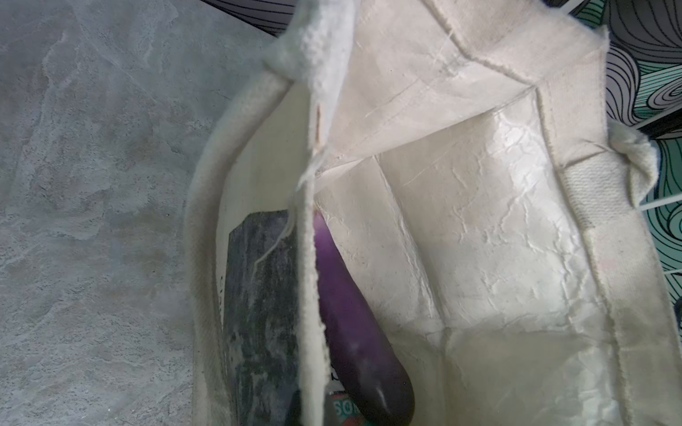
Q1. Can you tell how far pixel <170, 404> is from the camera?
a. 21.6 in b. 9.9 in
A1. b

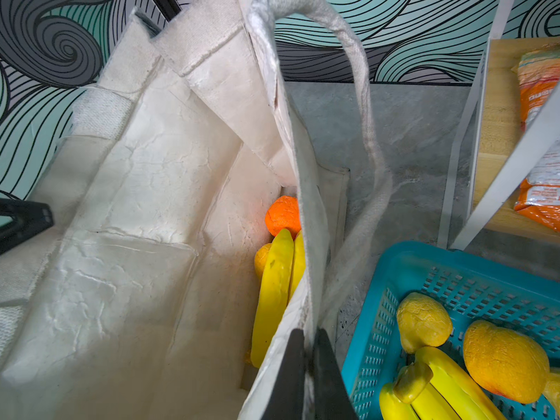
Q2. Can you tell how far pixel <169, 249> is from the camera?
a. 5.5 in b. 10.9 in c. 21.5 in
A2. b

